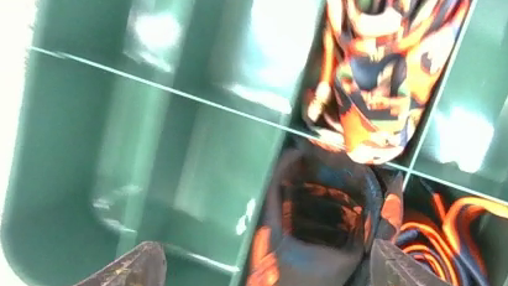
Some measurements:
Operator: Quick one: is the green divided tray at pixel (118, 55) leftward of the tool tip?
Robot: yep
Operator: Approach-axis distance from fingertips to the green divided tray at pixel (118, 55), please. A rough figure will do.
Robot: 16 cm
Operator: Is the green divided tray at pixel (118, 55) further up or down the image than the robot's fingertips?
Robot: up
